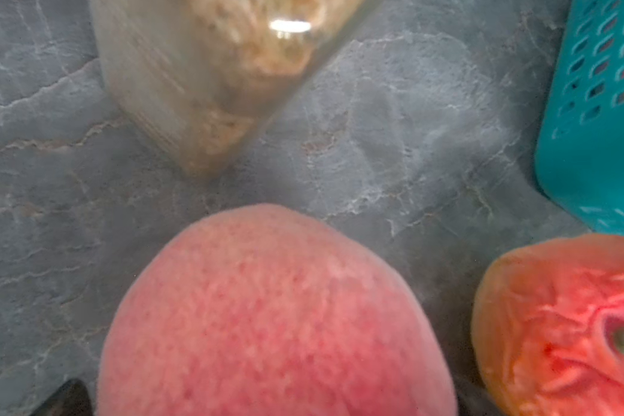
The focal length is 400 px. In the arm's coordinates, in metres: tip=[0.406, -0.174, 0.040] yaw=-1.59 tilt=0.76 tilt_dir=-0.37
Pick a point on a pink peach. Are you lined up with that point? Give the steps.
Pink peach: pixel (271, 364)
Spot straight below the gripper: (262, 395)
Error right in the image ≈ -0.010 m, ignoring height (the point only appears right of the landing spot because of the viewpoint)
Error up in the image ≈ 0.014 m
Image right, in the arm's axes = (cos(yaw), sin(yaw)) = (cos(-1.59), sin(-1.59)) = (-0.019, -1.000)
Image up, in the arm's axes = (-sin(yaw), cos(yaw)) = (1.000, -0.019)
Move = error right · image right + error up · image up = -0.010 · (-0.019, -1.000) + 0.014 · (1.000, -0.019) = (0.014, 0.010) m
New position = tip + move = (0.406, -0.174) + (0.014, 0.010) = (0.420, -0.164) m
Length of the move = √(0.014² + 0.010²) = 0.017 m
Lined up (within 0.02 m)? 0.017 < 0.02, so yes
